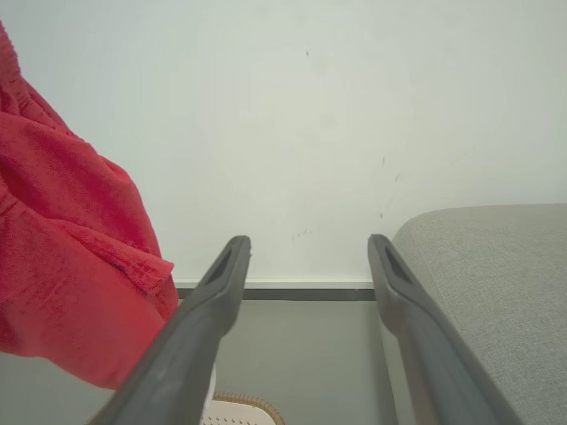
The depth of the spot at (316,265) is 75.1 centimeters.
The scene depth at the spot at (525,30) is 47.0 centimeters.
Looking through the camera, the spot at (564,340) is about 21.4 centimeters away.
From where the picture was taken, the spot at (539,129) is about 52.3 centimeters away.
